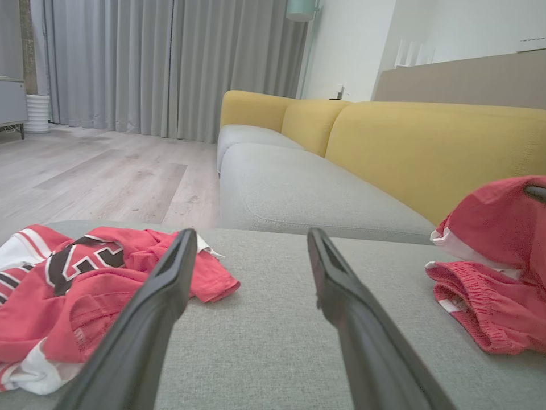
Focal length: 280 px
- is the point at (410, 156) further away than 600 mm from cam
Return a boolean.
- True
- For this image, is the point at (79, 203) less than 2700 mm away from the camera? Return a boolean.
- True
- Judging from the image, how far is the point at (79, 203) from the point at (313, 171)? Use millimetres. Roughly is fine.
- About 1131 mm
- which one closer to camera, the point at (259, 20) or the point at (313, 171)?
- The point at (313, 171)
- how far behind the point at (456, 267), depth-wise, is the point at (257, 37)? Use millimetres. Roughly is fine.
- About 3039 mm
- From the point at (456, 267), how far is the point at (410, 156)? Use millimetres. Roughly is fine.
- About 774 mm
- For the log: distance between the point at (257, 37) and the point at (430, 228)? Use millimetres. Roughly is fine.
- About 3364 mm
